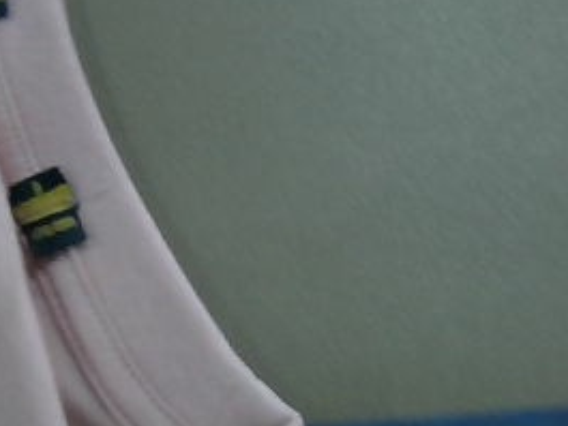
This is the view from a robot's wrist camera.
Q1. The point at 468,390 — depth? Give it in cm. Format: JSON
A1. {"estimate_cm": 19.1}

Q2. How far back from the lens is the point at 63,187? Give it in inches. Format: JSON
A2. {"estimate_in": 7.7}

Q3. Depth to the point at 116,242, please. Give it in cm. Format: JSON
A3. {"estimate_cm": 19.2}

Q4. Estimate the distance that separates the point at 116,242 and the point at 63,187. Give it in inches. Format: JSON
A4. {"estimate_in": 0.6}

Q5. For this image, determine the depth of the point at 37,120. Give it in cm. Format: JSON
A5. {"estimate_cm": 20.1}

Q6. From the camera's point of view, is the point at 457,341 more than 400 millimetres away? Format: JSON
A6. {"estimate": false}

